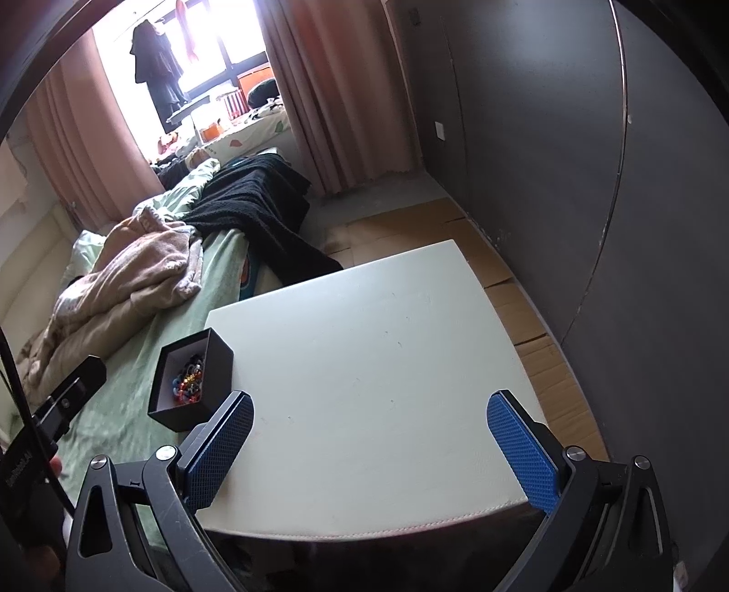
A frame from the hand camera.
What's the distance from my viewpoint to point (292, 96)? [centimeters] 110.2
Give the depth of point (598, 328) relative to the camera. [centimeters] 48.0
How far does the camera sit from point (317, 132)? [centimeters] 126.6
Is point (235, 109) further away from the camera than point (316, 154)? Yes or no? Yes
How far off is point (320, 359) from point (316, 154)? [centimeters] 142.3
